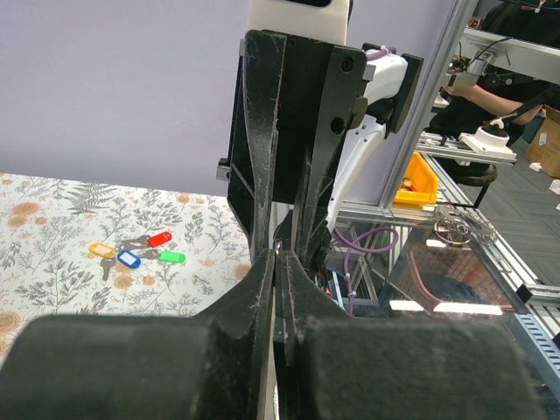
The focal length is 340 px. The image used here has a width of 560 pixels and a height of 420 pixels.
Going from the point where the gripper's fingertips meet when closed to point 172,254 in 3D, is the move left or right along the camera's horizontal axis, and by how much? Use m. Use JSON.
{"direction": "left", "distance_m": 0.197}

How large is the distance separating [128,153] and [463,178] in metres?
1.281

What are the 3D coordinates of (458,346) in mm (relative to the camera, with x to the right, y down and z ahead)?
(17, 12, 32)

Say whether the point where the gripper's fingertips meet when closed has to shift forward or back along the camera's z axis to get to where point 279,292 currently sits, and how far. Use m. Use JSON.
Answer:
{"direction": "back", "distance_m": 0.054}

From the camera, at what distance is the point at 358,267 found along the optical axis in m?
0.683

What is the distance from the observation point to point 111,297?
0.529 metres

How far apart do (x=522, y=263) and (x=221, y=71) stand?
0.798 meters

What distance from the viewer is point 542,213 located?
2939mm

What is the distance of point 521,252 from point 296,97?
2789 millimetres

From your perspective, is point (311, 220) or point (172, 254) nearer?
point (311, 220)

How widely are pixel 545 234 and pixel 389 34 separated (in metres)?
2.756

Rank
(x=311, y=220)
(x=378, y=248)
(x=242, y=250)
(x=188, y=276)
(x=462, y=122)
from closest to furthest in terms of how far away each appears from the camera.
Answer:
(x=311, y=220)
(x=188, y=276)
(x=242, y=250)
(x=378, y=248)
(x=462, y=122)

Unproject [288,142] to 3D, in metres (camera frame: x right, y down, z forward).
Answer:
(0.004, -0.044, 0.209)

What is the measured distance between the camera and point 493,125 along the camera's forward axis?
1282 millimetres

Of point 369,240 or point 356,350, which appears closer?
point 356,350

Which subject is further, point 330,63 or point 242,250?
point 242,250

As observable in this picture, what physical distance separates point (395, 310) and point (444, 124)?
115.7cm

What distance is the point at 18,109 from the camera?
0.720 meters

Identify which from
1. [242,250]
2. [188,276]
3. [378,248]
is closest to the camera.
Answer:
[188,276]

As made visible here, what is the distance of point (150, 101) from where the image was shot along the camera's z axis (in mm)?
721

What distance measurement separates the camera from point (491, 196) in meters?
3.044

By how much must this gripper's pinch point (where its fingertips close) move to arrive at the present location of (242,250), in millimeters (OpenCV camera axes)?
(-73, 52, 514)

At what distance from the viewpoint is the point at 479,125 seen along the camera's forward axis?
1.365 metres

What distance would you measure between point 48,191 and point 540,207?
3.632 meters

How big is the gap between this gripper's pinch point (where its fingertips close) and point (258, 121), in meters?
0.073

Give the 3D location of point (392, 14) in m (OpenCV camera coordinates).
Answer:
(0.210, -0.381, 0.641)

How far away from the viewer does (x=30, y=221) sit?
63.6 cm
